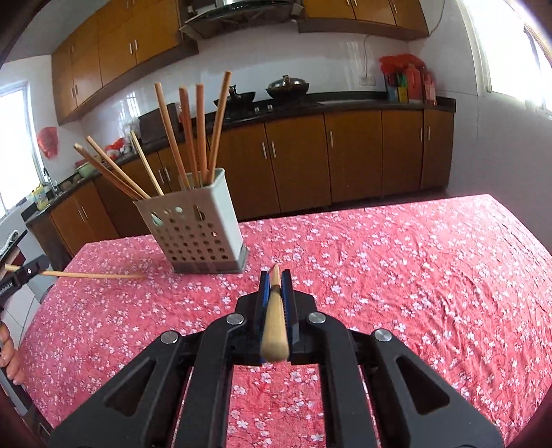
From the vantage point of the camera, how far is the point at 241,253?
31.5cm

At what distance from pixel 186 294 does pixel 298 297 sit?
9.64 inches

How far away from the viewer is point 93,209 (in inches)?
50.42

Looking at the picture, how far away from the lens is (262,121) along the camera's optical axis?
1.182 metres

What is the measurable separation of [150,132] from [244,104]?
0.972m

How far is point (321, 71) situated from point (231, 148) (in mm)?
1061

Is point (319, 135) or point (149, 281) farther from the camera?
point (319, 135)

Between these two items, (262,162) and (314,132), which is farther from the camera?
(262,162)

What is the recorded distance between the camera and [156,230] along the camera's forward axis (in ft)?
0.895

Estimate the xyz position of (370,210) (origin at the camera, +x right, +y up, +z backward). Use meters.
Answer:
(0.185, 0.028, -0.386)

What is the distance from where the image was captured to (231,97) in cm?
119.3

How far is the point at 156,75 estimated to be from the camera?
4.449 feet

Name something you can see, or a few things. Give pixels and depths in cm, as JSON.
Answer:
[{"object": "holder", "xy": [197, 238], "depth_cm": 27.5}, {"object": "table", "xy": [414, 276], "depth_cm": 23.7}]

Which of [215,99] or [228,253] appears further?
[215,99]

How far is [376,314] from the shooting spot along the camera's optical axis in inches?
8.14

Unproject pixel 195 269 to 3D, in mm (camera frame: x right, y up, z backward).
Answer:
(-126, -71, -312)

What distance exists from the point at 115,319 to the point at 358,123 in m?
1.464

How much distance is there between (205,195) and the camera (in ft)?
0.757
